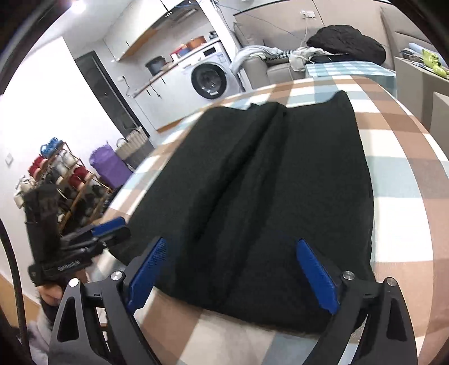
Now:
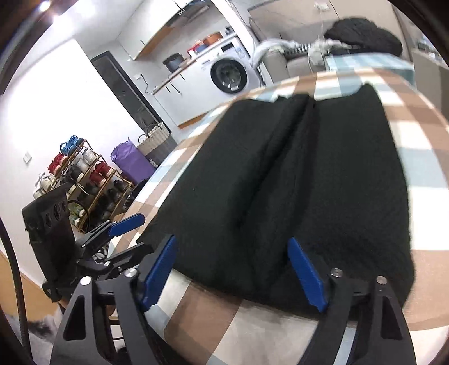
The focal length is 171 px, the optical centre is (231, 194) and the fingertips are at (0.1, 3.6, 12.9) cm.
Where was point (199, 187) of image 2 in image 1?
[167, 196]
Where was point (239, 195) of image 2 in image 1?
[202, 205]
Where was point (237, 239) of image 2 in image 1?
[197, 249]
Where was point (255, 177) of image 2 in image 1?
[217, 187]
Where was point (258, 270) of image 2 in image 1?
[217, 280]
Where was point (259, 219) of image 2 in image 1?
[219, 230]
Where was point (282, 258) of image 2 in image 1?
[238, 269]
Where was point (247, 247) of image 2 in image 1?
[206, 257]
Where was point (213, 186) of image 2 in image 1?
[178, 196]
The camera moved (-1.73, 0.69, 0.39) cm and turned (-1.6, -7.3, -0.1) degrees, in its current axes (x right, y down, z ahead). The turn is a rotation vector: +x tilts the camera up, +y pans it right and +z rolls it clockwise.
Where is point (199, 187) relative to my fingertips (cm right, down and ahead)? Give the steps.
In image 1: (167, 196)
Lens distortion: small
Corrected for the turn = (167, 196) rotated by (1.6, 7.3, 0.1) degrees = (191, 191)
Disparity in x = 191 - 199 = -8 px, too small to triangulate
Estimated depth ≈ 22.8 cm
Right of the camera = (x - centre x) · depth / focal length = (199 - 231) · 22.8 / 171 = -4.3 cm
Down from the camera = (y - centre y) · depth / focal length = (187 - 194) · 22.8 / 171 = -0.9 cm
From the fingertips = (right, down, depth) - fingertips = (-4.3, -0.9, 22.8) - (0.1, 3.6, 12.9) = (-4.4, -4.5, 9.9) cm
Between the fingers? no
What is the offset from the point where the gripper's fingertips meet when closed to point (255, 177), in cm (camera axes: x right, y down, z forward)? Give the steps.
In image 1: (217, 187)
Lens distortion: small
Corrected for the turn = (217, 187) rotated by (1.6, 7.3, 0.1) degrees = (239, 182)
Disparity in x = 239 - 255 = -16 px
Pixels from centre = 239 - 231 = 8 px
Depth = (focal length · move right - pixels from centre · move ahead) / disparity = (171 · (-1.73) - 8 · 0.39) / (-16) = (-295.83 - 3.12) / (-16) = -298.95 / (-16) = 18.7 cm
Right of the camera = (x - centre x) · depth / focal length = (255 - 231) · 18.7 / 171 = 2.6 cm
Down from the camera = (y - centre y) · depth / focal length = (177 - 194) · 18.7 / 171 = -1.9 cm
From the fingertips = (right, down, depth) - fingertips = (2.6, -1.9, 18.7) - (0.1, 3.6, 12.9) = (2.5, -5.5, 5.8) cm
Between the fingers? no
